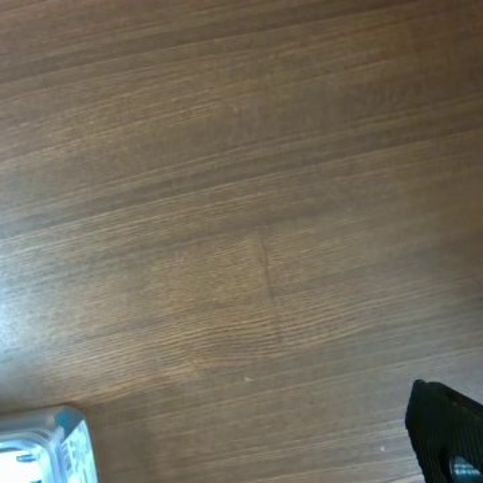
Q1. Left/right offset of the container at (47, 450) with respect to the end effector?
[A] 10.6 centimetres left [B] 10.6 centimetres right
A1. [A]

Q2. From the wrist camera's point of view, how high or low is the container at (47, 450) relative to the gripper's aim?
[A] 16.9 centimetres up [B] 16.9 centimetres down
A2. [B]

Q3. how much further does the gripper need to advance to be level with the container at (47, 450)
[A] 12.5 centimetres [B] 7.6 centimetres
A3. [A]

